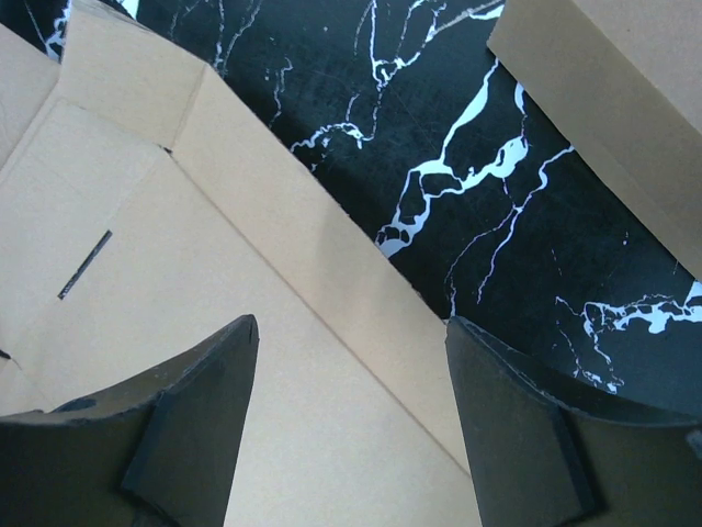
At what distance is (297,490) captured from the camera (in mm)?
244

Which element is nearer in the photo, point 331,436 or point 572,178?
point 572,178

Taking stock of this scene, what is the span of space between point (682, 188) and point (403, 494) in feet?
0.63

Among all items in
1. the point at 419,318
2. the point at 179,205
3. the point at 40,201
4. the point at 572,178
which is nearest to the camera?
the point at 572,178

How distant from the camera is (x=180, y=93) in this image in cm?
22.0

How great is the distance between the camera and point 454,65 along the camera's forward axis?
0.648 feet

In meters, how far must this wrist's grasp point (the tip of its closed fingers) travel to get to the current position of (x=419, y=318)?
0.07

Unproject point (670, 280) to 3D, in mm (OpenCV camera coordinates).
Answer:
(140, 5, 188)

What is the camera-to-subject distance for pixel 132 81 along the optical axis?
0.21 m

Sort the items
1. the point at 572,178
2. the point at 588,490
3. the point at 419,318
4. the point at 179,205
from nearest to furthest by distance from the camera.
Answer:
the point at 588,490 → the point at 572,178 → the point at 419,318 → the point at 179,205

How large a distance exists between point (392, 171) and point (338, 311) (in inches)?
3.00

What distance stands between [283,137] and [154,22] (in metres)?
0.10

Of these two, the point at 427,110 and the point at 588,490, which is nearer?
the point at 588,490

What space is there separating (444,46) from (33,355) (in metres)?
0.31

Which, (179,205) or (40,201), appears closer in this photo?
(179,205)

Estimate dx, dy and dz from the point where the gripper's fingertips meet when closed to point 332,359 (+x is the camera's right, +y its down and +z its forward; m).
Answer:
(-0.010, 0.029, 0.080)

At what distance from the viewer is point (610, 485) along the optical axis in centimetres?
5.7

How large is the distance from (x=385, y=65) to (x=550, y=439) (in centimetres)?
18.5

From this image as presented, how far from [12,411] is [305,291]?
22.5cm

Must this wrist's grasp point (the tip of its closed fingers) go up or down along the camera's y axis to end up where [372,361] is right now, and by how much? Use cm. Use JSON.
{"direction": "down", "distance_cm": 2.9}

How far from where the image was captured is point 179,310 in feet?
0.81

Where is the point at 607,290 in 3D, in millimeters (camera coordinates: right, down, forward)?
(115, 10, 195)

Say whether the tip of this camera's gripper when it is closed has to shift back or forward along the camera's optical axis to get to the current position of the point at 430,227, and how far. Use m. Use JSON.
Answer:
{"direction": "forward", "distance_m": 0.060}

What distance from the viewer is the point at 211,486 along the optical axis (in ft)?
0.33

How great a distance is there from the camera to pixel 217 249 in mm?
237

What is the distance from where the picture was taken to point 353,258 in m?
0.22

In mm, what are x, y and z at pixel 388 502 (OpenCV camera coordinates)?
(18, 127, 232)
